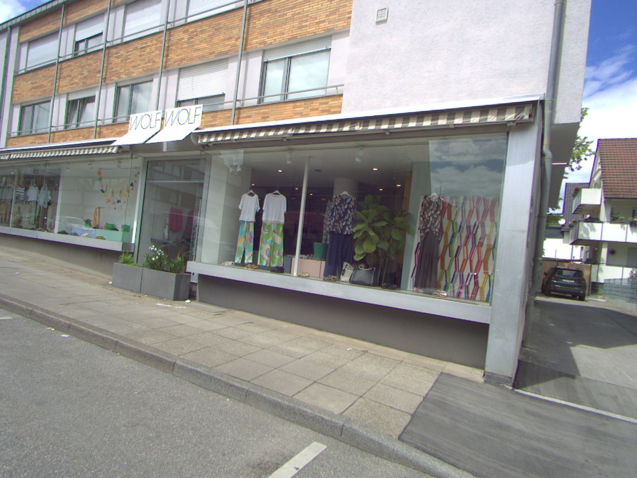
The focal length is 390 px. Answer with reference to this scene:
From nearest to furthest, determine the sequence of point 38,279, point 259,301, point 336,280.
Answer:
point 336,280 < point 259,301 < point 38,279

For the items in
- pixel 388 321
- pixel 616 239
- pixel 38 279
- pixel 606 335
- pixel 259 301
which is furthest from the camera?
pixel 616 239

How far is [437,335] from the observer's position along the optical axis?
559cm

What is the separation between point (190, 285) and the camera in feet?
25.6

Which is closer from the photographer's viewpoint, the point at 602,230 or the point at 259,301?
the point at 259,301

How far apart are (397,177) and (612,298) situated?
2077cm

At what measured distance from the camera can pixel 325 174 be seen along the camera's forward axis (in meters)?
8.64

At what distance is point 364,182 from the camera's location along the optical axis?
9072mm

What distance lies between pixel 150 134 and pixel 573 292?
72.5 ft

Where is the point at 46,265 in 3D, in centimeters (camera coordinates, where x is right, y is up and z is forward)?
(-751, -71, 1039)

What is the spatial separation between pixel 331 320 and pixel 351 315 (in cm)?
35

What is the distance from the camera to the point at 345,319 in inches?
246

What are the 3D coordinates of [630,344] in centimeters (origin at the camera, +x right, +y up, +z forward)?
(665, -218, 877)

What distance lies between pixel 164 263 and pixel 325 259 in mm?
3323

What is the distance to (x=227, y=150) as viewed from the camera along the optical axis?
7.98 metres

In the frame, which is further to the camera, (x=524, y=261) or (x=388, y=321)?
(x=388, y=321)

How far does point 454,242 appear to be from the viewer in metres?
6.46

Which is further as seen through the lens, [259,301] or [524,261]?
[259,301]

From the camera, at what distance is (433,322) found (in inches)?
222

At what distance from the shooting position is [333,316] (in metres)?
6.36

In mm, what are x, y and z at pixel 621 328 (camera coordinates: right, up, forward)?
(8424, -2396, 11426)

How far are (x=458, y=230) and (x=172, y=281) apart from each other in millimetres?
5302

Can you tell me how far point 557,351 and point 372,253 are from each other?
371cm
